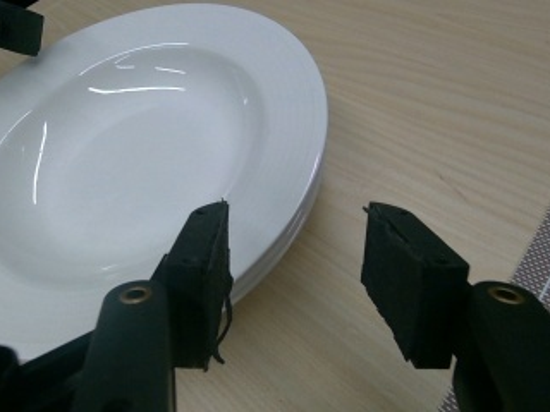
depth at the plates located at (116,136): 0.24 metres.
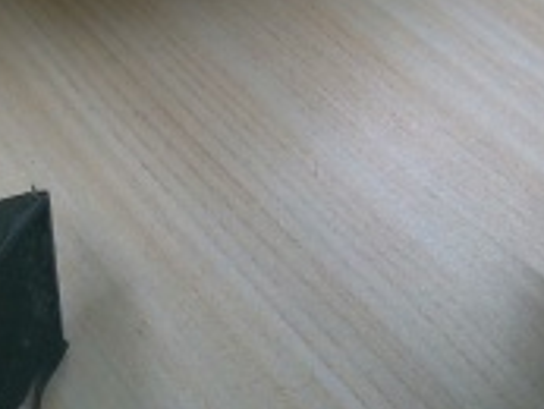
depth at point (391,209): 0.11 metres.
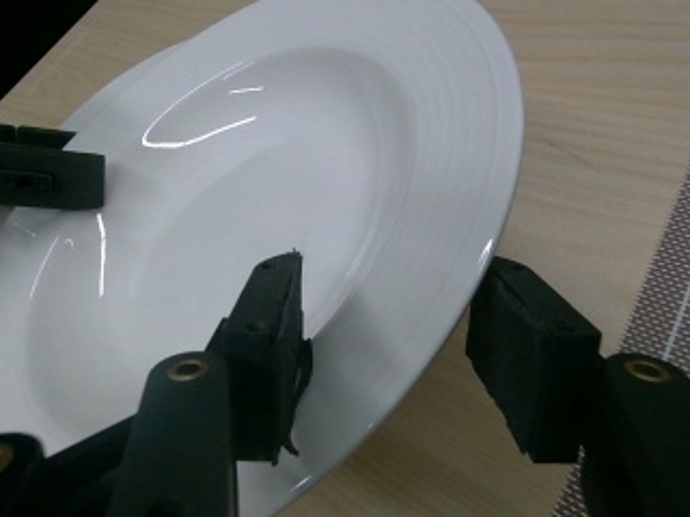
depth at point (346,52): 0.17 metres.
